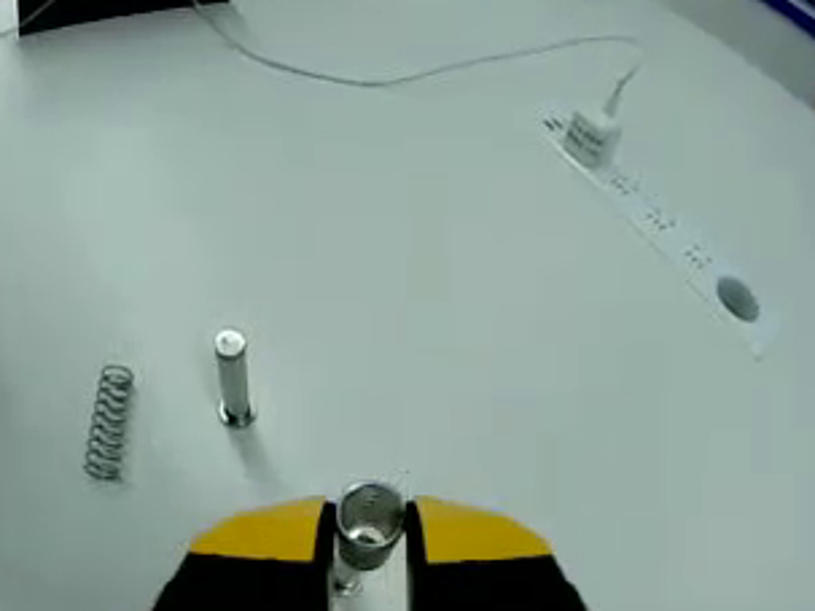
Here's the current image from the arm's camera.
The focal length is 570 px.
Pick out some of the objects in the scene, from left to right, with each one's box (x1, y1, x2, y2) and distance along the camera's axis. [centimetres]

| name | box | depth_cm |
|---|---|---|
| metal spring | [83, 363, 134, 482] | 22.2 |
| white power strip | [541, 110, 780, 358] | 35.0 |
| white power adapter | [562, 67, 637, 170] | 40.7 |

